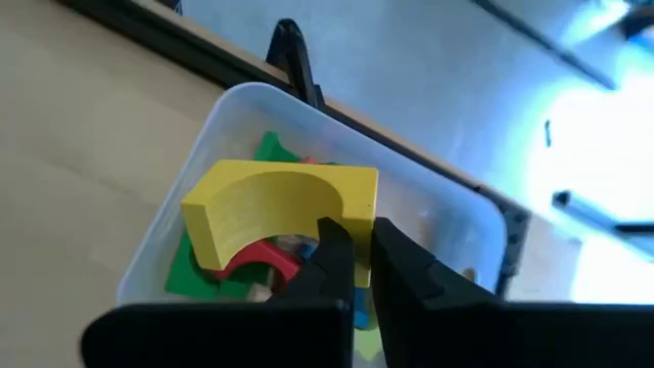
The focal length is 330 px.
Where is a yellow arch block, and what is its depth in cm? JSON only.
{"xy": [255, 199], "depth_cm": 12.1}
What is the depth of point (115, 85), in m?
0.23
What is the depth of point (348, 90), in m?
1.20
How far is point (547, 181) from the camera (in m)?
1.46
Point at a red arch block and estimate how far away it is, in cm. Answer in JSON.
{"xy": [262, 251], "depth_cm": 18.5}
